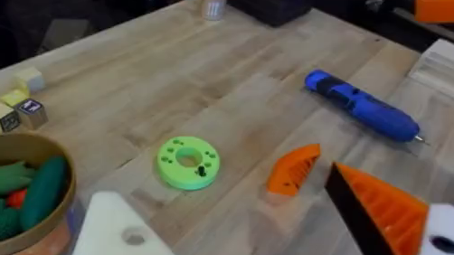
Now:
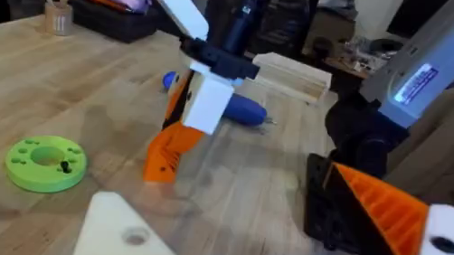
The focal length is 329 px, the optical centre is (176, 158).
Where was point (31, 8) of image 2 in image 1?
out of view
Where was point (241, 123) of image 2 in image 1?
[384, 136]
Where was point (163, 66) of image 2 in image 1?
[309, 57]
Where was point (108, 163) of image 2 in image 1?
[237, 168]
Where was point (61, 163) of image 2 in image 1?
[199, 167]
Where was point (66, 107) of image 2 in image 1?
[208, 104]
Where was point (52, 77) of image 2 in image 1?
[200, 70]
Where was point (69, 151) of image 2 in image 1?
[206, 154]
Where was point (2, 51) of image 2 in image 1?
[161, 41]
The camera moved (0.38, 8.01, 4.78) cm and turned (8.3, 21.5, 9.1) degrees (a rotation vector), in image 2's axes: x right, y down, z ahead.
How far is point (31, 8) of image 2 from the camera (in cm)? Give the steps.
Match in image 1: out of view, so can't triangulate
Estimated depth ≈ 185.0 cm
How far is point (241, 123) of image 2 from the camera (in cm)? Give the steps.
Match in image 1: (384, 136)
Lens distortion: small
Without the rotation = (384, 136) rotated by (-8.3, -21.5, -9.1) degrees = (237, 165)
Disparity in y = 165 - 123 = 42 px
Pixels from centre = 165 - 158 = 7 px
Depth = (focal length · move down - pixels from centre · move ahead) / disparity = (329 · 8.01 - 7 · 4.78) / 42 = (2635.29 - 33.46) / 42 = 2601.83 / 42 = 61.9 cm
